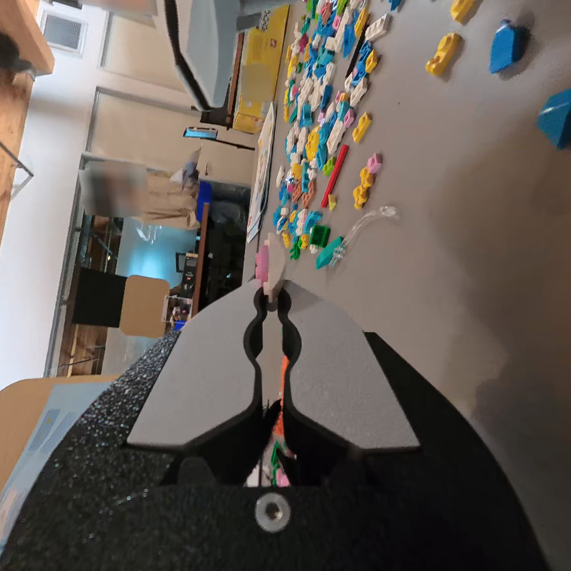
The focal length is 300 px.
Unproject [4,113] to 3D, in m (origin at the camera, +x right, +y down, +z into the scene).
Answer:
(-3.274, -1.991, 3.454)

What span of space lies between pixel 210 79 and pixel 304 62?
0.328m

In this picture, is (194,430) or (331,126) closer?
(194,430)

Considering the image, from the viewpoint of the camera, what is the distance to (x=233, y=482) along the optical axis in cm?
16.4

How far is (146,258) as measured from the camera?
12.690ft

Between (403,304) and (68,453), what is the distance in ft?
0.436

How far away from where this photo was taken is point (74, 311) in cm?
141.3

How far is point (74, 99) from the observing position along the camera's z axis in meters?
3.826

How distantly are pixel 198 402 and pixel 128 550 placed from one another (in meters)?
0.031

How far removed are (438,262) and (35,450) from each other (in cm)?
50.0

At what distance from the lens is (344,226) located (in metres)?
0.215

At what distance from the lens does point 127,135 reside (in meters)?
3.997

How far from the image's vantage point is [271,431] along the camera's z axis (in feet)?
0.865

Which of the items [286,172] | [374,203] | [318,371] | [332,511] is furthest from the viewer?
[286,172]

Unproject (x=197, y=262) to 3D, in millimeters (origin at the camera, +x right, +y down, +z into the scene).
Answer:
(-543, -131, 1815)

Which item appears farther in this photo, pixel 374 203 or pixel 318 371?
pixel 374 203

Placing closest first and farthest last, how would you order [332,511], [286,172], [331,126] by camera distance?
[332,511], [331,126], [286,172]

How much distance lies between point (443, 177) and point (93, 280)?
172.3 centimetres

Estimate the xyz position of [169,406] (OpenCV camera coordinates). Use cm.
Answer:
(-2.8, 2.9, 6.8)

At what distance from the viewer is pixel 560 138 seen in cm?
8.6

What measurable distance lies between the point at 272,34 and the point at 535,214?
2.013ft

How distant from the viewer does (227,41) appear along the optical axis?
0.410 ft

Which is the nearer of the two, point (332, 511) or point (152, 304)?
point (332, 511)
